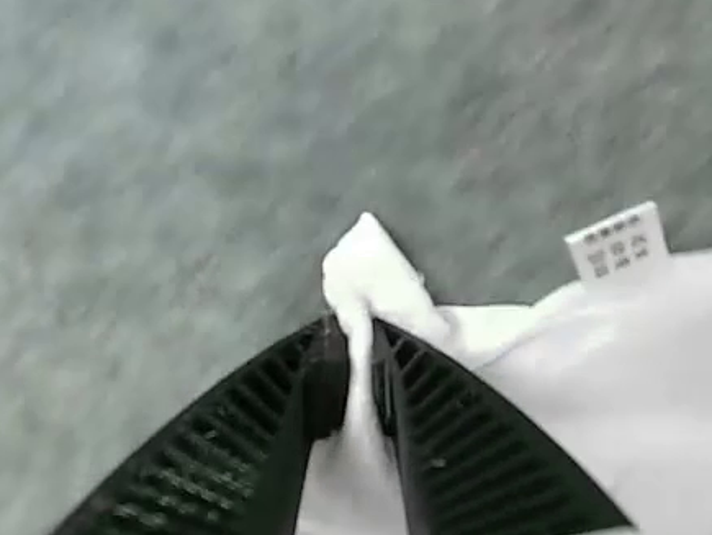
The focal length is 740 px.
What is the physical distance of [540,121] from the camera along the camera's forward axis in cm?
11.9

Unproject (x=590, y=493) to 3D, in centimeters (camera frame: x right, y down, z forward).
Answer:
(2.8, 2.7, 8.9)

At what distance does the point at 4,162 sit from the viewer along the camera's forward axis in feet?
0.376

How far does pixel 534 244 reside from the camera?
0.124m

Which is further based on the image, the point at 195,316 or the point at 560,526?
the point at 195,316

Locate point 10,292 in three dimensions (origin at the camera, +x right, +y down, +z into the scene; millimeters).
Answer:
(-54, 4, 120)

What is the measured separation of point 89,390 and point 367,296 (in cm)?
4.7

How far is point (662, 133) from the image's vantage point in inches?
4.75

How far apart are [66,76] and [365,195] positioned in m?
0.049

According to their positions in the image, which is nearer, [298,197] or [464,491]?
[464,491]

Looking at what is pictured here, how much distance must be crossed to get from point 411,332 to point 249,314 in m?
0.027

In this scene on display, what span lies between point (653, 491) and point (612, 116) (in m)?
0.064

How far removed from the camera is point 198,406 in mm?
105

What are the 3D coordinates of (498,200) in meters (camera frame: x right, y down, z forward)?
(0.024, -0.011, 0.122)

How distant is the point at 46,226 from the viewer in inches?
4.63

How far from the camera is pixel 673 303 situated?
12.3cm

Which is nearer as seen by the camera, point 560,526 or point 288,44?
point 560,526

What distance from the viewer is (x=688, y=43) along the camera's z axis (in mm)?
117

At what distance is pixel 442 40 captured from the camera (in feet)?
0.376

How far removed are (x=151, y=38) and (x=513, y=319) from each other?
72 mm

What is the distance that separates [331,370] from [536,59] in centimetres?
5.9
